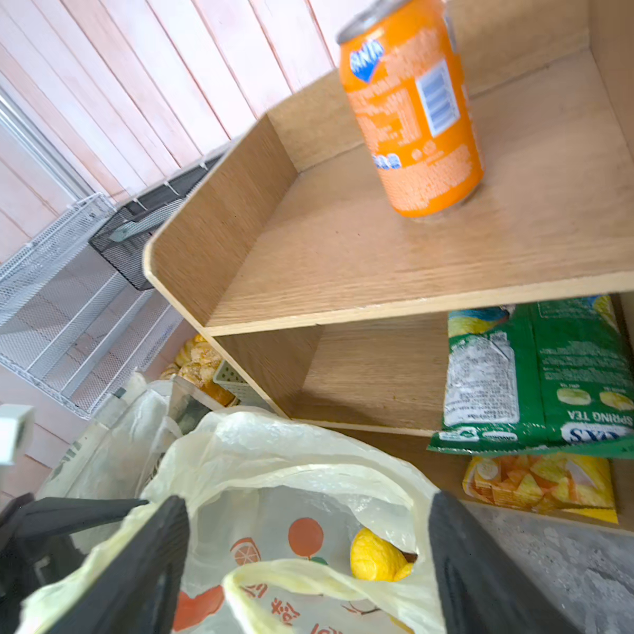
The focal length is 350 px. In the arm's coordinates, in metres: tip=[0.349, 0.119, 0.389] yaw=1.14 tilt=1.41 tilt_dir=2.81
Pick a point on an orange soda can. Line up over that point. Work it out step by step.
Orange soda can: pixel (401, 71)
Where the gripper would land: (382, 581)
Gap right in the image: about 0.085 m
Gap up in the image: about 0.172 m
Image right, in the arm's axes = (cos(yaw), sin(yaw)) = (cos(1.14), sin(1.14)) = (0.418, 0.909)
Image up, in the arm's axes = (-sin(yaw), cos(yaw)) = (-0.909, 0.418)
Move = gap right * image right + gap up * image up = 0.085 * (0.418, 0.909) + 0.172 * (-0.909, 0.418) = (-0.121, 0.149) m
Goal = tip + move = (0.349, 0.119) + (-0.121, 0.149) = (0.228, 0.268) m
Length of the move = sqrt((-0.121)^2 + 0.149^2) = 0.192 m
Already lined up (within 0.02 m)? 0.192 >= 0.02, so no
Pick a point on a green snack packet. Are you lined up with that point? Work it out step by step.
Green snack packet: pixel (542, 392)
Where the gripper would land: (382, 581)
Gap right in the image: about 0.099 m
Gap up in the image: about 0.118 m
Image right, in the arm's axes = (cos(yaw), sin(yaw)) = (cos(1.14), sin(1.14)) = (0.418, 0.909)
Image up, in the arm's axes = (-sin(yaw), cos(yaw)) = (-0.909, 0.418)
Move = gap right * image right + gap up * image up = 0.099 * (0.418, 0.909) + 0.118 * (-0.909, 0.418) = (-0.066, 0.139) m
Goal = tip + move = (0.349, 0.119) + (-0.066, 0.139) = (0.283, 0.258) m
Length of the move = sqrt((-0.066)^2 + 0.139^2) = 0.154 m
Lined up (within 0.02 m)? 0.154 >= 0.02, so no
